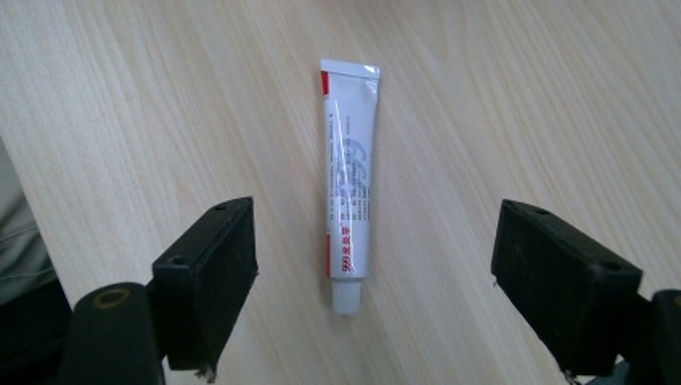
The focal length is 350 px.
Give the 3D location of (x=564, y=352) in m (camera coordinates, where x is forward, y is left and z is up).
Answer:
(0.072, -0.047, -0.033)

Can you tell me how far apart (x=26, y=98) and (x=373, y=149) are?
18.1cm

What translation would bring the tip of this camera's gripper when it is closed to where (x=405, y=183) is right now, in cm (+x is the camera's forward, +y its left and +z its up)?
(9.0, -2.9, 1.2)

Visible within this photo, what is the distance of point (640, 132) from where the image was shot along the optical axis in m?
0.234

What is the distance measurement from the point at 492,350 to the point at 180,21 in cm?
25.6

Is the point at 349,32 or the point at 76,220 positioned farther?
the point at 349,32

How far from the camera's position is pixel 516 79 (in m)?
0.223

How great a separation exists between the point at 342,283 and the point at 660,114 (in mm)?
249

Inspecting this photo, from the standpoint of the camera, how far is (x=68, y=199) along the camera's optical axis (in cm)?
17.3

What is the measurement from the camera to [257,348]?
0.589 ft

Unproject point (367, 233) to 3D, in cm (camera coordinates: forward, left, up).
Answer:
(17.9, -1.4, -2.1)

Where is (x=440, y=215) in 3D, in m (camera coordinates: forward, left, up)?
(0.204, -0.059, -0.014)

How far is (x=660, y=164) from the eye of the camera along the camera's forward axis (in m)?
0.234

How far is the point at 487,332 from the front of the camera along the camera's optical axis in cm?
20.1

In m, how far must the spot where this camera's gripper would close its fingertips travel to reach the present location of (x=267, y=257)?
0.092

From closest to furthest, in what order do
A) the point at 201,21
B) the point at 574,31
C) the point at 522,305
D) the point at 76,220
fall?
the point at 522,305 < the point at 76,220 < the point at 201,21 < the point at 574,31

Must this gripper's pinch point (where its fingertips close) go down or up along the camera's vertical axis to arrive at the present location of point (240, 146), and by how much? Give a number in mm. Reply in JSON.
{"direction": "up", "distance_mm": 31}

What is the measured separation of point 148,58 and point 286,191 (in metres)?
0.103

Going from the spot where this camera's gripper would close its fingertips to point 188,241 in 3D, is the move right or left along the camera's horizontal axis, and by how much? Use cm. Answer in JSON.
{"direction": "left", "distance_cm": 4.1}

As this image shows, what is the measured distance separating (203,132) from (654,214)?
28.8cm

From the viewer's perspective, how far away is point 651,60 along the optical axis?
24.2cm

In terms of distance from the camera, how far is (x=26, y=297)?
29.7cm

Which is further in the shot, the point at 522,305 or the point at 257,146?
the point at 257,146

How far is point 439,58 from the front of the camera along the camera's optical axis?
0.705 ft

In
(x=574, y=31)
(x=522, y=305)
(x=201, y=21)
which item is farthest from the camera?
(x=574, y=31)

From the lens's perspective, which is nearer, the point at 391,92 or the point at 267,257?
the point at 267,257

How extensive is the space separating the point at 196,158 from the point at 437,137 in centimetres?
13.8
